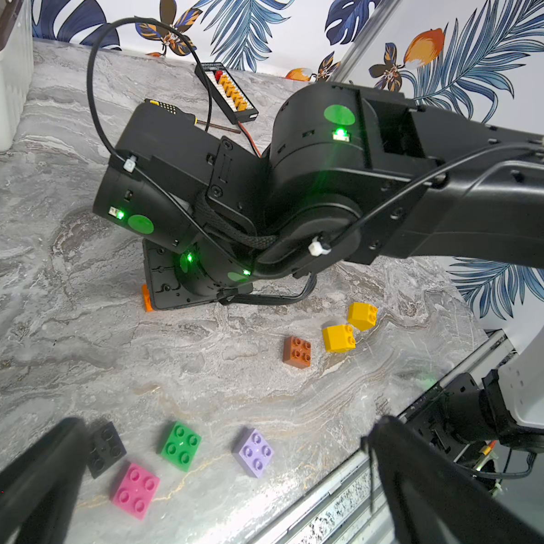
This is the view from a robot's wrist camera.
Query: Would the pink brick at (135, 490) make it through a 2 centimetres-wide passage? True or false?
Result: False
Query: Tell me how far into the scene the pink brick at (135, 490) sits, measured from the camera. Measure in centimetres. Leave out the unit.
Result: 28.0
